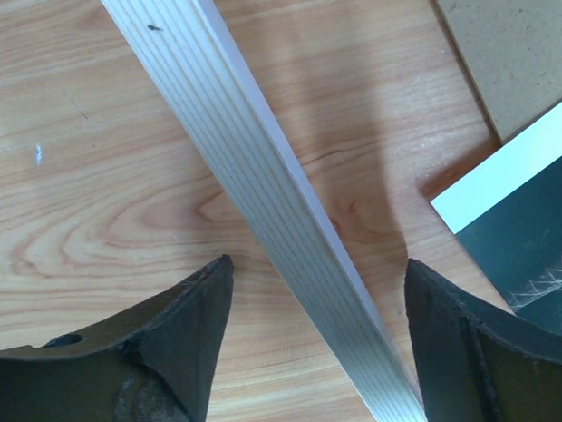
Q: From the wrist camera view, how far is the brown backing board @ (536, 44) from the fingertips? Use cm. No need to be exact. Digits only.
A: 11
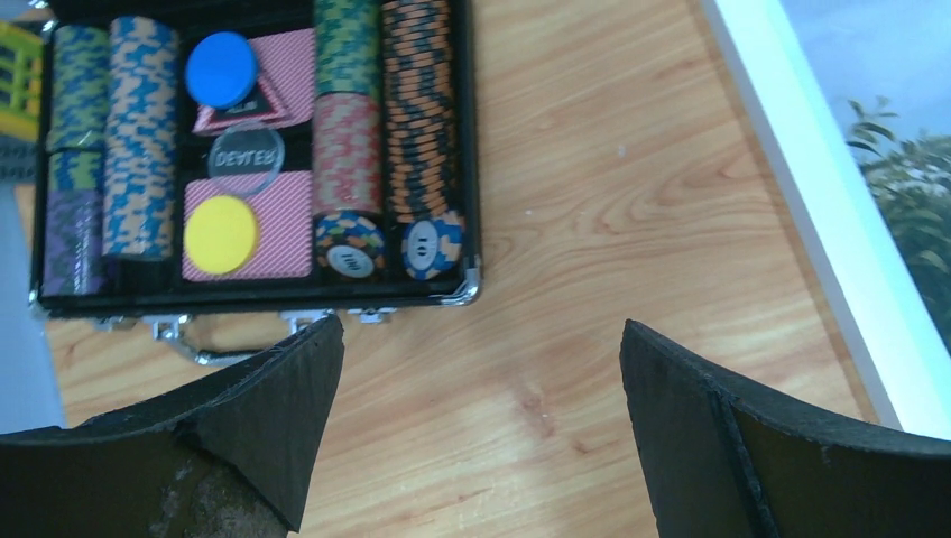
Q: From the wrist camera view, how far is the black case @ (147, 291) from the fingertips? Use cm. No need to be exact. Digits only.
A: 26
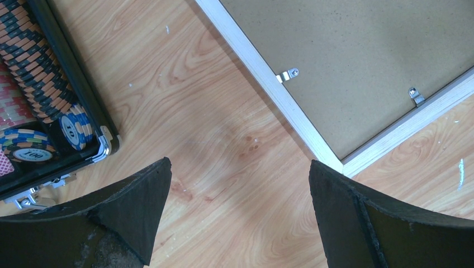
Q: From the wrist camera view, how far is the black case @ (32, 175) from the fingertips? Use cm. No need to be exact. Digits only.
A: 20
